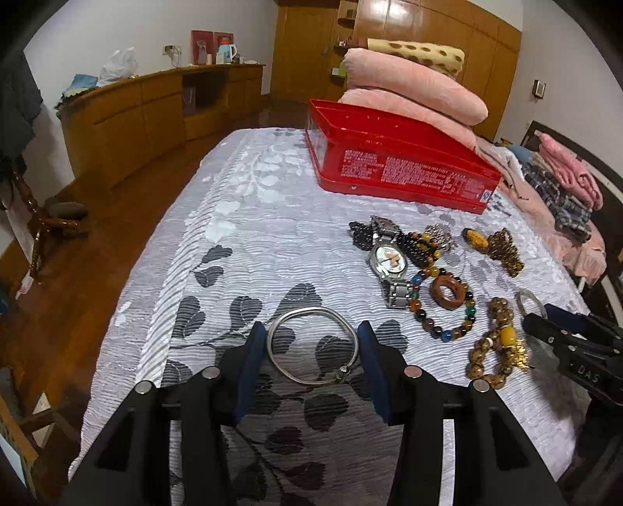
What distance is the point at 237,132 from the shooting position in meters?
0.360

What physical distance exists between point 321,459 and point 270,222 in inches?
6.62

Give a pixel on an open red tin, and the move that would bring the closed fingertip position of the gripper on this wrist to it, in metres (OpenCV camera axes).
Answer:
(393,156), offset (0.081, -0.142, 0.079)

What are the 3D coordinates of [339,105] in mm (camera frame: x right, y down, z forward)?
(49, -279, 349)

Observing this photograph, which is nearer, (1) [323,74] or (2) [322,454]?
(2) [322,454]

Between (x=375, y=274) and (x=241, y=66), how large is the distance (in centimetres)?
248.7

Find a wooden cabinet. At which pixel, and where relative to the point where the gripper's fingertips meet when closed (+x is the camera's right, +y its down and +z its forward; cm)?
(156, 109), offset (-97.9, -101.7, 89.6)

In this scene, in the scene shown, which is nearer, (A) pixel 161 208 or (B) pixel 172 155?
(A) pixel 161 208

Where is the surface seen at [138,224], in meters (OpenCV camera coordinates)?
(-0.795, -0.188, 0.874)

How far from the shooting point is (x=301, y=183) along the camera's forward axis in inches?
9.59

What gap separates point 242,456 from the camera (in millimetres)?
77

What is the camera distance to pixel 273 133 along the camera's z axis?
1.187 feet

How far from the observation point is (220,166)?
252 mm

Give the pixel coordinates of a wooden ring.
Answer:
[449,293]

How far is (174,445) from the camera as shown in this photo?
2.83 inches

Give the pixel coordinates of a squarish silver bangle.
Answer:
(312,346)

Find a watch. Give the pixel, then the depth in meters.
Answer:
(388, 259), 0.165 meters

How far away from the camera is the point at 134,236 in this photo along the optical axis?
825mm

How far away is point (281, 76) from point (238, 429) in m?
4.216

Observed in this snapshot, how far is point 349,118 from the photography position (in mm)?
369

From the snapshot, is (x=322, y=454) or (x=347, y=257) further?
(x=347, y=257)

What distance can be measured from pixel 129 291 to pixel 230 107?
2.332m
